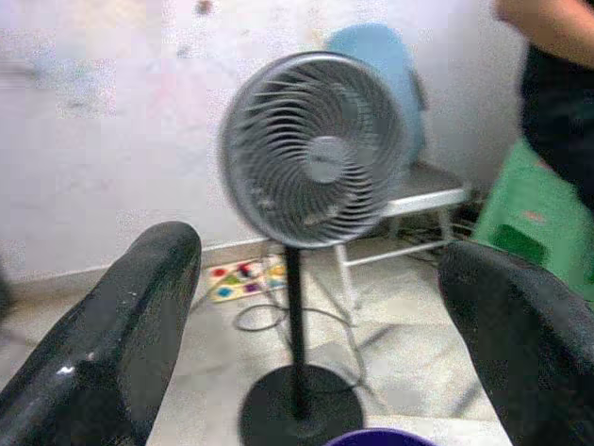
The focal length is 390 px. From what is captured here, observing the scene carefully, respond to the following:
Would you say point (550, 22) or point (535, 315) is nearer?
point (535, 315)

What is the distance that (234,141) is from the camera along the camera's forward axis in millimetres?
469

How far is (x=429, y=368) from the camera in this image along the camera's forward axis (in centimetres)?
99.6

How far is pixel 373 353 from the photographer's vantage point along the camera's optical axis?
1038 mm

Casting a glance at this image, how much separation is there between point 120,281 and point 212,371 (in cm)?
101.2

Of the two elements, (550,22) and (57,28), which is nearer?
(550,22)

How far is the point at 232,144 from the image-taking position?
46.9cm

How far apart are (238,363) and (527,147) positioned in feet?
2.934

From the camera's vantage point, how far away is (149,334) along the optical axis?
66mm

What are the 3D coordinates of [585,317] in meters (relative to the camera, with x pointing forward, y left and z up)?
(0.061, -0.046, -0.015)

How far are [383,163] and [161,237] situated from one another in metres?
0.493

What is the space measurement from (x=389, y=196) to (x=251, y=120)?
8.96 inches

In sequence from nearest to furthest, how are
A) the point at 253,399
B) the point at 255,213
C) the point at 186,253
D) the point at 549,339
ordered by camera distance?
the point at 549,339 < the point at 186,253 < the point at 255,213 < the point at 253,399

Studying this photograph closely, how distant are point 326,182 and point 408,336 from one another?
2.432ft

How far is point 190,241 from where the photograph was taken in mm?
93

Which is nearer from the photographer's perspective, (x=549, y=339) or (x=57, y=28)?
(x=549, y=339)

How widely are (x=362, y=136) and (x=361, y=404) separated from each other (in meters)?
0.660

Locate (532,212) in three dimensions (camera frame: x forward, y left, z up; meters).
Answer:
(0.914, -0.568, 0.025)

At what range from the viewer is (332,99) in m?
0.500

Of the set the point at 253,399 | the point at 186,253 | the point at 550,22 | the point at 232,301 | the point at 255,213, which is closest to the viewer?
the point at 186,253

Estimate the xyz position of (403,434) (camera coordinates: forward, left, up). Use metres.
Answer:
(0.550, -0.154, -0.308)

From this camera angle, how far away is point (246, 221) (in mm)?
507

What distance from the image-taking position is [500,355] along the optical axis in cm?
7.5
